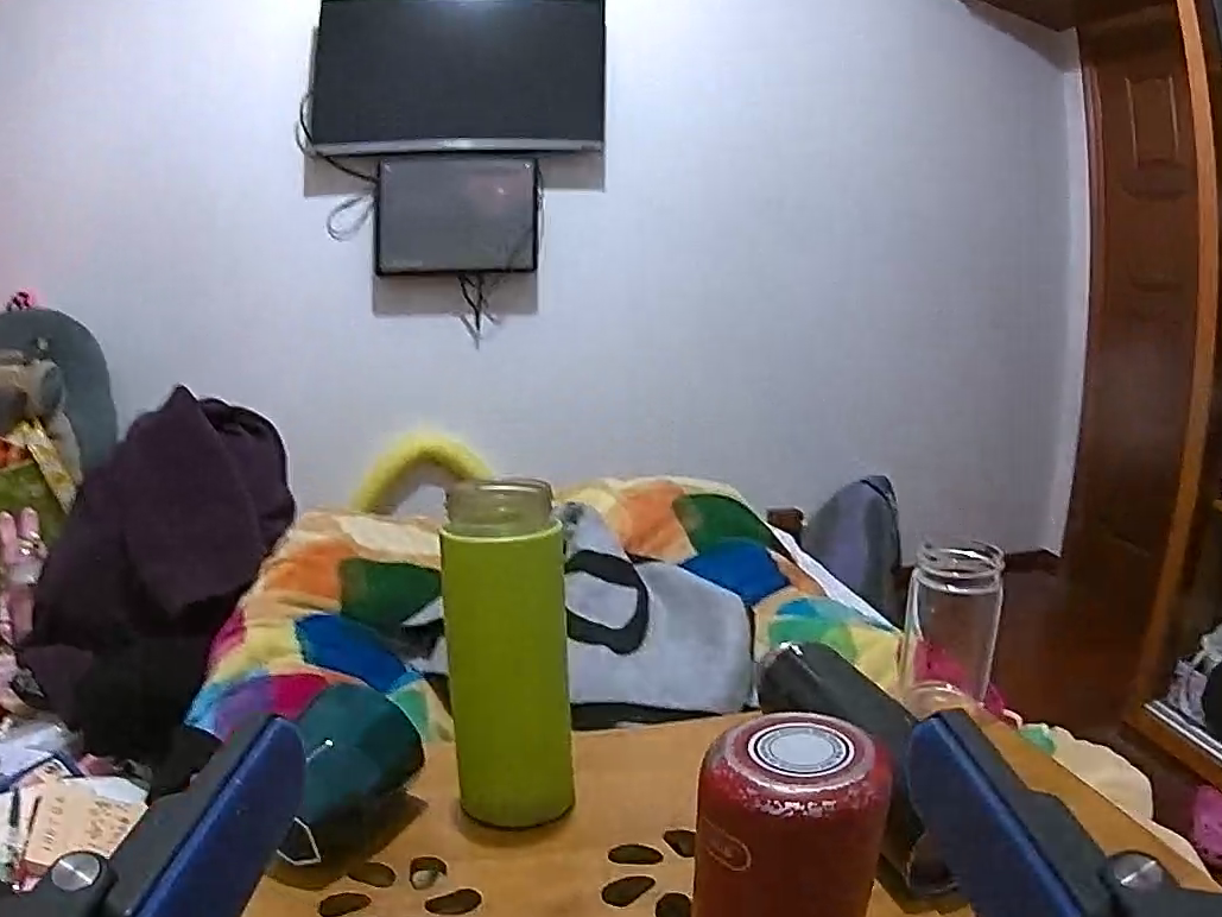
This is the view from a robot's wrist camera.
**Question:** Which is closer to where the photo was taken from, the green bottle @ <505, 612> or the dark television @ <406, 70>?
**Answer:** the green bottle

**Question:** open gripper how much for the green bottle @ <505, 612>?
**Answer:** 5.9 centimeters

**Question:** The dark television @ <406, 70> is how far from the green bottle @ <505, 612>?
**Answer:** 170.1 centimeters

